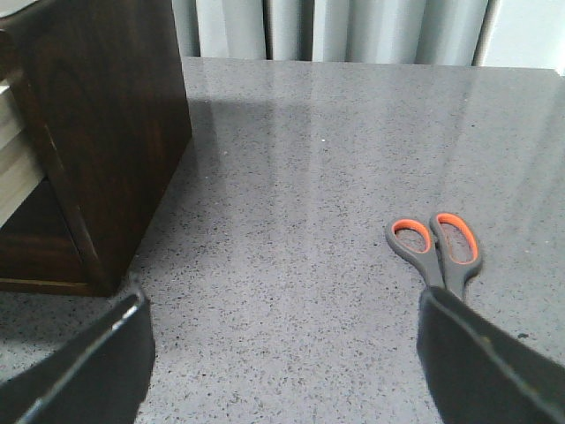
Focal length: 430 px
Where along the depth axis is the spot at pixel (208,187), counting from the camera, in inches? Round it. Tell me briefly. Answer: 18 in or so.
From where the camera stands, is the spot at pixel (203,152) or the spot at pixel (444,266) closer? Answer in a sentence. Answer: The spot at pixel (444,266) is nearer.
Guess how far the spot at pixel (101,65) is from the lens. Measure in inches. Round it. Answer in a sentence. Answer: Its depth is about 12 in.
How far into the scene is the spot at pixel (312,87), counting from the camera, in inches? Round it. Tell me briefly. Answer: About 25 in.
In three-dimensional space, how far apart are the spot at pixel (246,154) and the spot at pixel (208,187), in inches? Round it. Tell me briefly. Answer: Estimated: 3 in.
